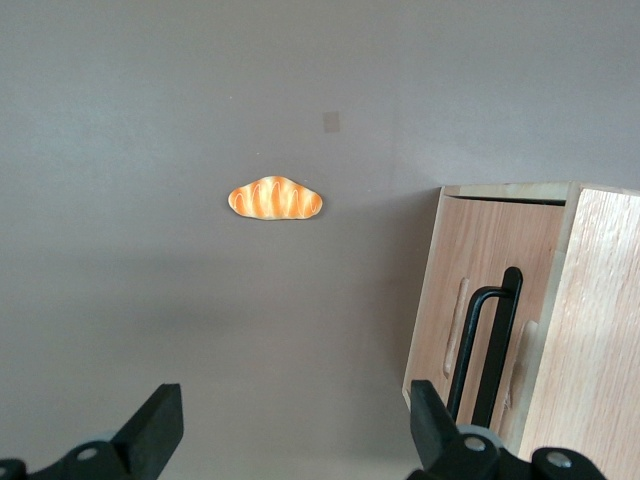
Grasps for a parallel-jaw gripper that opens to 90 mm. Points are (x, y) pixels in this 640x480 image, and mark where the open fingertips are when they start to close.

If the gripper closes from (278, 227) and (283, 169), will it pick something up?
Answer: Yes

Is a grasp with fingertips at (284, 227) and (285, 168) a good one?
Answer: Yes

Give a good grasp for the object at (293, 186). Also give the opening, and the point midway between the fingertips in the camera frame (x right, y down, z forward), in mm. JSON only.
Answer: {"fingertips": [[274, 170], [278, 225]], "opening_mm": 83, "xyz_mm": [-70, -71, 582]}

